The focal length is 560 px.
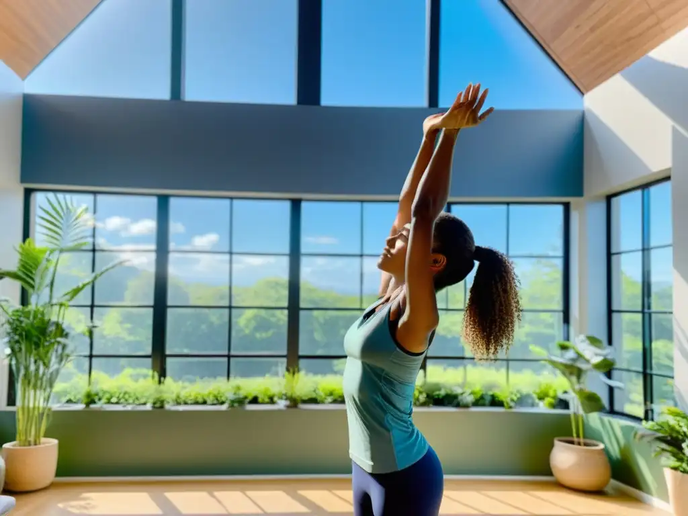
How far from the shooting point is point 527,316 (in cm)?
479

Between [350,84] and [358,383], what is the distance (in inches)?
165

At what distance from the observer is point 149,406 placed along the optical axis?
14.4 feet

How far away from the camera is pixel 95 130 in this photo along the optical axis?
4445 mm

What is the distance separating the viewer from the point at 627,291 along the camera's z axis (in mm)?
4371

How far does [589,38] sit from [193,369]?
406 centimetres

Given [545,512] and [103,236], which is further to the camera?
[103,236]

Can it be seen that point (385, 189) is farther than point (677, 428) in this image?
Yes

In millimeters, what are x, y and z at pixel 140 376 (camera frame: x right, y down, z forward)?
(-1685, 980, 4613)

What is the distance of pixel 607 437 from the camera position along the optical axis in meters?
4.16

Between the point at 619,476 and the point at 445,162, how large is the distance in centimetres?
386

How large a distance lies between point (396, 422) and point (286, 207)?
373 centimetres

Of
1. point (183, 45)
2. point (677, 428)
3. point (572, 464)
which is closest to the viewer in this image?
point (677, 428)

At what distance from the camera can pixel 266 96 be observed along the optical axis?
4867 millimetres

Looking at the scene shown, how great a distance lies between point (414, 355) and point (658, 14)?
357 centimetres

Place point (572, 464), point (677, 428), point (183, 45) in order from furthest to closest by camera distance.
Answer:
point (183, 45) > point (572, 464) > point (677, 428)

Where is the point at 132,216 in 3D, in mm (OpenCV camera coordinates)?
(-1776, -346, 4680)

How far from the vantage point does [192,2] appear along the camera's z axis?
4777 millimetres

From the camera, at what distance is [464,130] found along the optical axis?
4.55m

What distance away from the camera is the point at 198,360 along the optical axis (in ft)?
15.3

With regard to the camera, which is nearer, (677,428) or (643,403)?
(677,428)

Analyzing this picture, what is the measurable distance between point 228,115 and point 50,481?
3.03 meters

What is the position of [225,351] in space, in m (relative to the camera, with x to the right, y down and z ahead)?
(-0.99, 0.79, 4.68)
